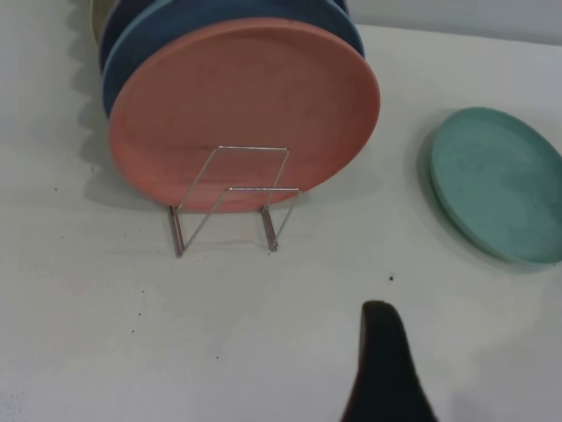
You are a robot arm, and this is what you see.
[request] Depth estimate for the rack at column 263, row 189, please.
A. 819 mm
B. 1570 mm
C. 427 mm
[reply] C
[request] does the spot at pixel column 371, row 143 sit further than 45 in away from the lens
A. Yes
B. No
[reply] B
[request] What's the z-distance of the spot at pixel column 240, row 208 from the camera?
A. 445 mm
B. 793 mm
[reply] A
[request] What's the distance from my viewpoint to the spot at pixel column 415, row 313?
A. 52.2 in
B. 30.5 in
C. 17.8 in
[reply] C
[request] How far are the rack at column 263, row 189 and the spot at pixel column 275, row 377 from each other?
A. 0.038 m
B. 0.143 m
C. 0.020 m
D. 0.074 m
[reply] B
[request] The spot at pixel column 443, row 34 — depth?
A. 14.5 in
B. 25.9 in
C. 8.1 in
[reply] B
